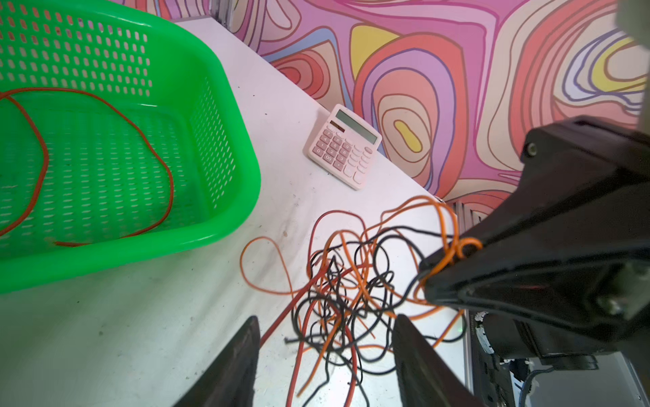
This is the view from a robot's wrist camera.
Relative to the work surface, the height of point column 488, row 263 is 22.2 cm.
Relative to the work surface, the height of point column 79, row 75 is 3.1 cm.
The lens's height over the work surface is 26.7 cm.
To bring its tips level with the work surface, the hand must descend 17.2 cm.
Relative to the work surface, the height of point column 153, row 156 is 0.0 cm.
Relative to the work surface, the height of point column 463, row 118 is 14.3 cm.
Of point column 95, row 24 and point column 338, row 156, point column 95, row 24 is higher.
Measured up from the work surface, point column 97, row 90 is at 1.8 cm.
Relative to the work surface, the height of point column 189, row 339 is 0.0 cm.
